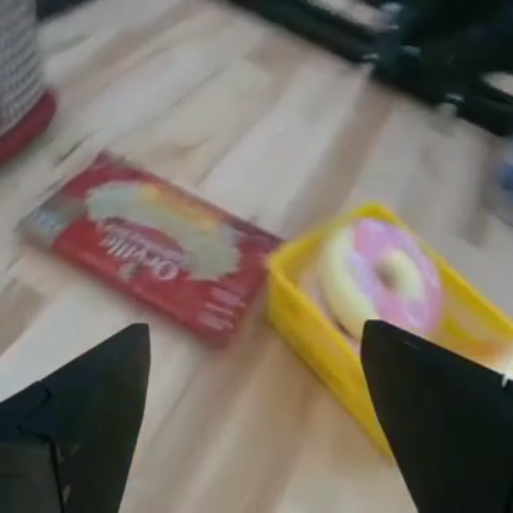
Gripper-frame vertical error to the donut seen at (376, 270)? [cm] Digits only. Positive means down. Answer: 4.9
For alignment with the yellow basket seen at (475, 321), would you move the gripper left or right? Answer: right
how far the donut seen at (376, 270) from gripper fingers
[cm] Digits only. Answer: 20.1
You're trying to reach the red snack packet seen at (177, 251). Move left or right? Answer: left
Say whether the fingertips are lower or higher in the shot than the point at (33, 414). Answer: higher
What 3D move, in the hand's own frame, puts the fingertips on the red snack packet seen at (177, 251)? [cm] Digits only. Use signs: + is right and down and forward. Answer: [-4.2, 5.2, 22.1]
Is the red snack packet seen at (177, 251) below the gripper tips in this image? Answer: no
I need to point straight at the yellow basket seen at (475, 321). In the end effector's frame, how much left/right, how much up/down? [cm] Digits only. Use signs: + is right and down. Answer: [15.7, 8.4]
